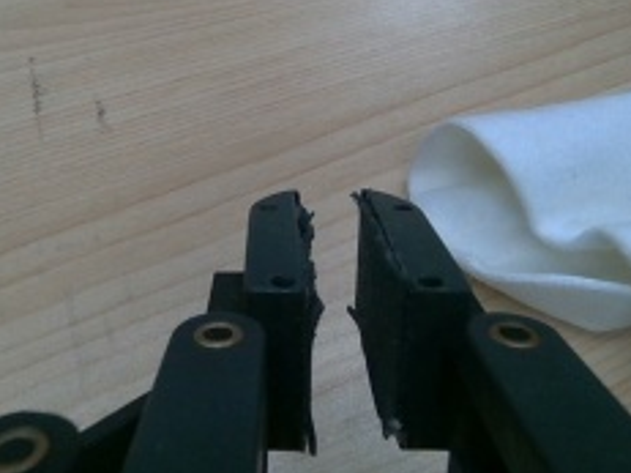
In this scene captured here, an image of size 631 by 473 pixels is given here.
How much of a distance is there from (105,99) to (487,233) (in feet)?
0.435

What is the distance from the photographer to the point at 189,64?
207mm

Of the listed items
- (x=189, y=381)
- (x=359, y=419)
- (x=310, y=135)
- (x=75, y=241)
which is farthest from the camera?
(x=310, y=135)

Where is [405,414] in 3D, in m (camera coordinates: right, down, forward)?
(0.012, 0.024, 0.081)

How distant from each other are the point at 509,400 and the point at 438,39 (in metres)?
0.175

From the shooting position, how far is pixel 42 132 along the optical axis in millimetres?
192

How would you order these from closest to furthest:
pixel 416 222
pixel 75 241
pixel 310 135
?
pixel 416 222
pixel 75 241
pixel 310 135

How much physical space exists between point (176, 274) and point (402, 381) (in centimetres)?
10.0

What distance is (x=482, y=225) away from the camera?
162 mm

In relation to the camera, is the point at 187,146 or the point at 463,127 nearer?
the point at 463,127

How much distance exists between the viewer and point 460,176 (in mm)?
166

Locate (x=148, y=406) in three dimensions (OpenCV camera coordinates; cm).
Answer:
(-1.7, 1.7, 6.0)

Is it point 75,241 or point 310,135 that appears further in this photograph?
point 310,135

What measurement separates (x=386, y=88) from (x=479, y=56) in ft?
0.118

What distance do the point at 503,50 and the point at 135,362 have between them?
0.522 ft

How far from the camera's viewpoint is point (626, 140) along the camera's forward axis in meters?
0.156

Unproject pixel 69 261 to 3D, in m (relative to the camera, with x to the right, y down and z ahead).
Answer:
(-0.071, 0.007, 0.167)

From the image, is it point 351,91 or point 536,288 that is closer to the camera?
point 536,288

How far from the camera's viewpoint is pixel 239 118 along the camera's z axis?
19.4cm

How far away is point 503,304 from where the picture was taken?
0.159 m

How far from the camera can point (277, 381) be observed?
0.263ft

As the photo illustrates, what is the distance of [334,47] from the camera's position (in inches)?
8.29

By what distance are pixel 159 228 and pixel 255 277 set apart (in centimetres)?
10.1
